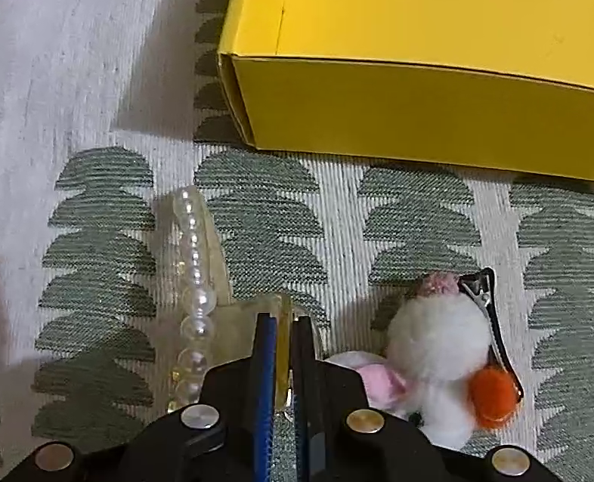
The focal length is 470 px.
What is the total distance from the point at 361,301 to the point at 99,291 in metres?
0.097

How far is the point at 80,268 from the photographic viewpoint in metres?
0.165

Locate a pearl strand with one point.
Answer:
(193, 278)

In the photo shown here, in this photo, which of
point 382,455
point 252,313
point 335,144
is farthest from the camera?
point 335,144

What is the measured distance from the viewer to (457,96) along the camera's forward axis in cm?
13.0

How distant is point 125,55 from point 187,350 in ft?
0.440

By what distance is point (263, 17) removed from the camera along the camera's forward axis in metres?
0.152

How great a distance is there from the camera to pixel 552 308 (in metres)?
0.167

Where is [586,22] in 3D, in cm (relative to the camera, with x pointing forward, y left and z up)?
(18.6, -15.0, 10.8)

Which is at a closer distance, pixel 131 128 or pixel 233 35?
pixel 233 35

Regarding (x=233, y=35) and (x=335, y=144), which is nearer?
(x=233, y=35)

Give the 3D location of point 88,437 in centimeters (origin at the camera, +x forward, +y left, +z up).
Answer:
(14.6, 7.4, -7.2)

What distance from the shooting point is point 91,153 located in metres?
0.177

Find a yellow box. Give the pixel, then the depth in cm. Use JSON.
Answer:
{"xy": [428, 98], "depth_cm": 13.2}

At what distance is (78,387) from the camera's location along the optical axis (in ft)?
0.498

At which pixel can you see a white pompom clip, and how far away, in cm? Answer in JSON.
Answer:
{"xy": [441, 354], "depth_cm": 13.7}

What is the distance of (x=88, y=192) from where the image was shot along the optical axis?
173 millimetres

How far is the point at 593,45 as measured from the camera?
0.595ft

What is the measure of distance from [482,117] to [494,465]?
0.108 m

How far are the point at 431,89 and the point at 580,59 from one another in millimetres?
114
